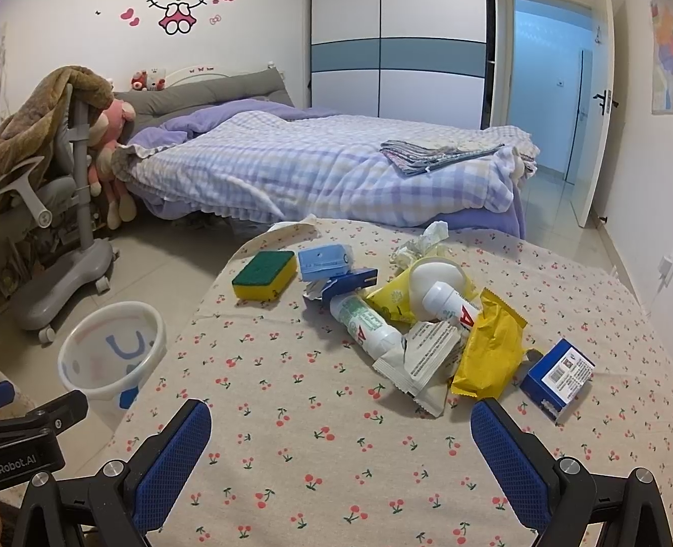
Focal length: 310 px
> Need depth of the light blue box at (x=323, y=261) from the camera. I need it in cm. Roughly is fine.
33
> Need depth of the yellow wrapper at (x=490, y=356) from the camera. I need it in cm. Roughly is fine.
26
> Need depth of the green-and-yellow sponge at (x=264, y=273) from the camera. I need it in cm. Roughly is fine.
39
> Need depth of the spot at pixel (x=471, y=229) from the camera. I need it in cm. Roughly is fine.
55
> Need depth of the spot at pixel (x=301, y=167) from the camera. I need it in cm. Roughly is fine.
73
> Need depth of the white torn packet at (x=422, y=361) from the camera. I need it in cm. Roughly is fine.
26
